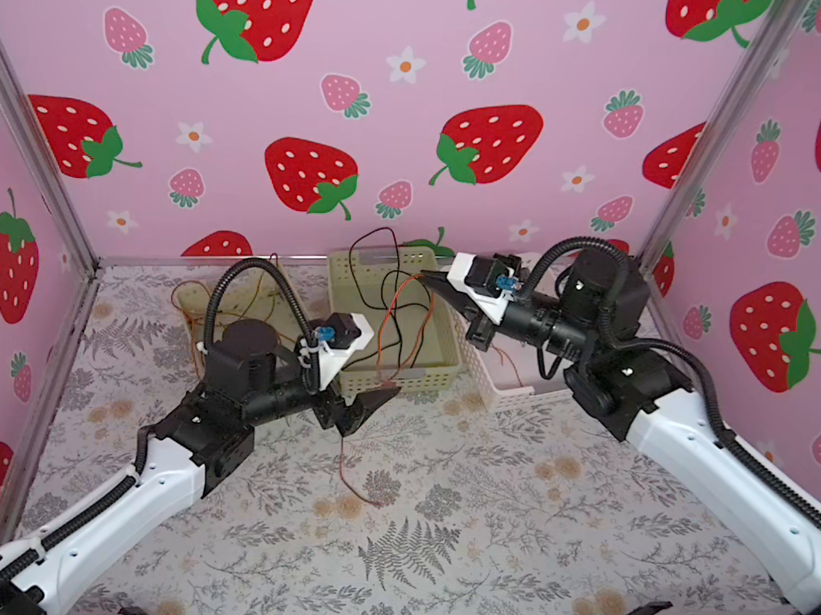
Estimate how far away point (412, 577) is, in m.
0.837
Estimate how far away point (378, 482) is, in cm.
92.9
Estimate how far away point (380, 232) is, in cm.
118.5
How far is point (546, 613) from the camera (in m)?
0.807
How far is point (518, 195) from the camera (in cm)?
116.1
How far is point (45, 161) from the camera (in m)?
1.047
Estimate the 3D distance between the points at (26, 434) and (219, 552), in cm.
43.3
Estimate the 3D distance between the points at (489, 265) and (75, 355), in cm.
84.4
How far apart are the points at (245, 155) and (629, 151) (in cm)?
70.7
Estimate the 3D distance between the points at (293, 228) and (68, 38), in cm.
49.5
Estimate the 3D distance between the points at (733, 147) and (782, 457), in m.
0.524
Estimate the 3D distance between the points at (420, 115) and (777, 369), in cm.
69.7
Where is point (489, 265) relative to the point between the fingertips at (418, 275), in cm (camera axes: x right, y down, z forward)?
4.7, 0.0, -13.2
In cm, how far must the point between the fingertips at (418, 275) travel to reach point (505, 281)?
14.3
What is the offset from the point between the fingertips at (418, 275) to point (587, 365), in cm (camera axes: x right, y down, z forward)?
14.5, 9.4, -11.5
